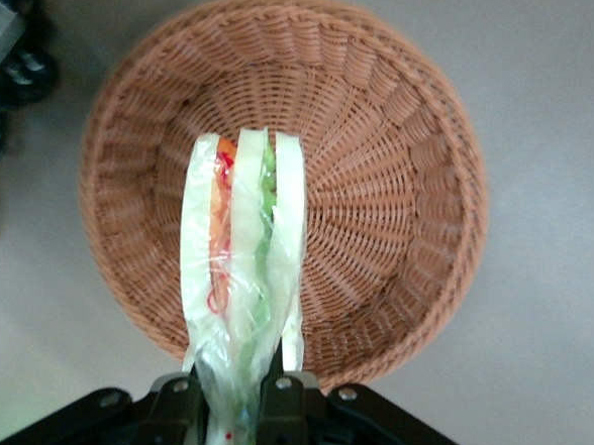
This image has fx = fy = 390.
Seen from the camera, the sandwich at (243, 247) lies at a depth of 5.2 inches.
The camera is separated from the basket at (393, 155) by 11.4 inches.
From the viewpoint of this photo, the spot at pixel (270, 237) is 5.3 inches away.
The distance from the camera to the spot at pixel (228, 90) is 11.6 inches.
The spot at pixel (446, 175) appears at a camera distance of 10.2 inches.
Of the spot at pixel (434, 442) and the spot at pixel (316, 172), the one farther from the camera is the spot at pixel (316, 172).
In the real scene, the spot at pixel (560, 358) and the sandwich at (243, 247) are separated by 12.9 inches, point to point.
Comparing how far the spot at pixel (560, 358) and the spot at pixel (380, 68) are from the camera, the nearer is the spot at pixel (380, 68).
